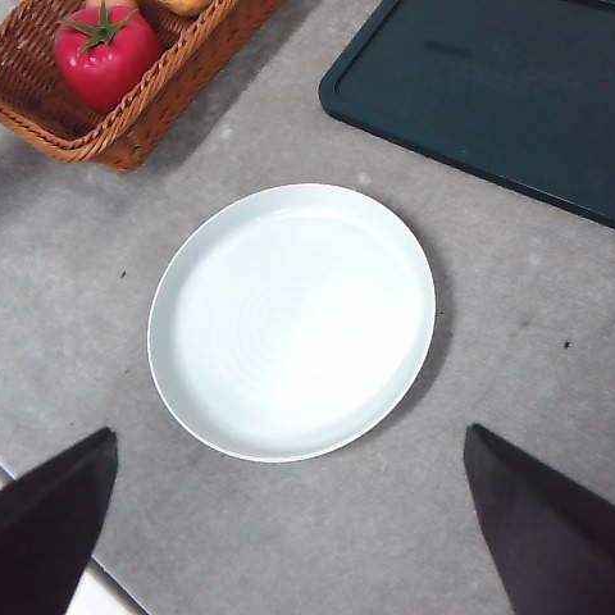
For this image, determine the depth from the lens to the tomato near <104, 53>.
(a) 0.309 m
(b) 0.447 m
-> b
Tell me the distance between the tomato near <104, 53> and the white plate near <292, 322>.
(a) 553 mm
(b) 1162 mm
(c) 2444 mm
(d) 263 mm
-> d
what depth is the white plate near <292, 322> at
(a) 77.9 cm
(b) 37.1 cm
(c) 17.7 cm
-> b
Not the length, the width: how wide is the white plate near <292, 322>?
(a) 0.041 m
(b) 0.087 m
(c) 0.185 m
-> c
